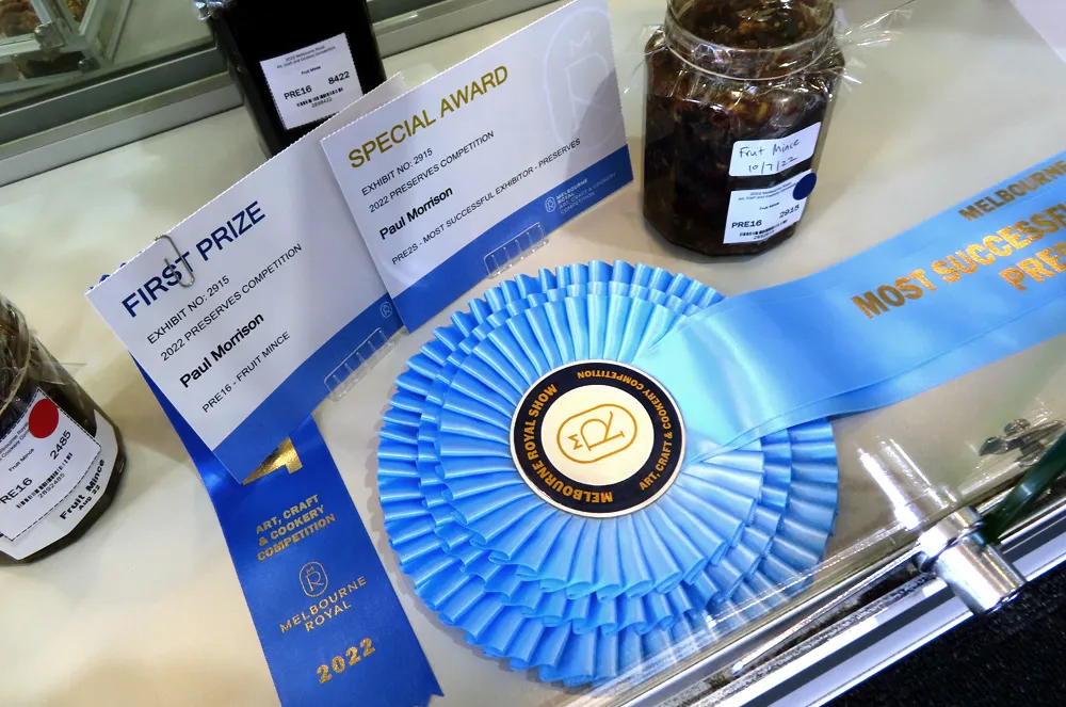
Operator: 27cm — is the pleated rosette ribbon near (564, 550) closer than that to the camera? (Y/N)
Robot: N.
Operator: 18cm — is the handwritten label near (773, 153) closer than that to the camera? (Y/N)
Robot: N.
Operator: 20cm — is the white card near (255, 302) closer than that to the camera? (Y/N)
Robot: N.
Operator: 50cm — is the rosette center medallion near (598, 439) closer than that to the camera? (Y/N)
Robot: Y.
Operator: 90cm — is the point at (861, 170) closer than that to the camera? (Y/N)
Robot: Y.
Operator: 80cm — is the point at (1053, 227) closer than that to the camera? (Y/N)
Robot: Y.
